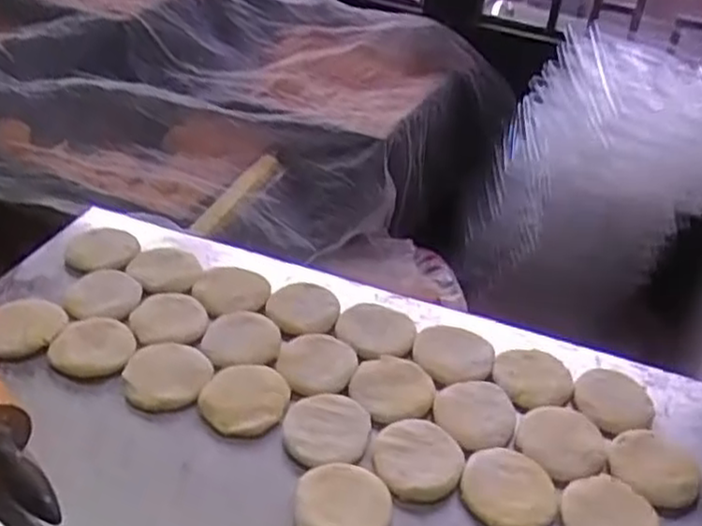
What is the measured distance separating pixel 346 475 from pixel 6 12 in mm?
1009

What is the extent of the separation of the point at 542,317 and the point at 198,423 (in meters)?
0.806

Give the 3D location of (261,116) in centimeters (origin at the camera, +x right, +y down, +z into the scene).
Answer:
(-14.0, -23.0, 116.1)

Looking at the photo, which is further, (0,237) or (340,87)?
(0,237)

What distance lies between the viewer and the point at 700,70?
3.914 ft

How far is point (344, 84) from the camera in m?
1.273

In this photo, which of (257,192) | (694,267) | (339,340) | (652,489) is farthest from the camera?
(694,267)

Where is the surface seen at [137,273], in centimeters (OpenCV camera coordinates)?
(-24.7, 1.2, 85.6)

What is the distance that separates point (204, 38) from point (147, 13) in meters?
0.105

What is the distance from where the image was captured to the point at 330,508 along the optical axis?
0.624m

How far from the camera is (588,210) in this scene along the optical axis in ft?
3.788

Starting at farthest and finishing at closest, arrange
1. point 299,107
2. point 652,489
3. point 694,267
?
point 694,267
point 299,107
point 652,489

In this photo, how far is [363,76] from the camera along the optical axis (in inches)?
51.00

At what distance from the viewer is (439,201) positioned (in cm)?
132.1

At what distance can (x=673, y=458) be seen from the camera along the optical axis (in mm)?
706

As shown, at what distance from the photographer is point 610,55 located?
3.617 ft

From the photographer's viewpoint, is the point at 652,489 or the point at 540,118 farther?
the point at 540,118

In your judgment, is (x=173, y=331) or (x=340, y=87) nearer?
(x=173, y=331)

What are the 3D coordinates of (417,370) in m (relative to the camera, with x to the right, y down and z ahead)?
(0.070, 0.112, 0.770)

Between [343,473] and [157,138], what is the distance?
678 mm

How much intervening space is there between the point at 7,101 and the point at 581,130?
83.9 centimetres

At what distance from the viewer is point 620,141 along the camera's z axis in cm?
105.3

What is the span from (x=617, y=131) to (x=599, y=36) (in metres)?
0.236
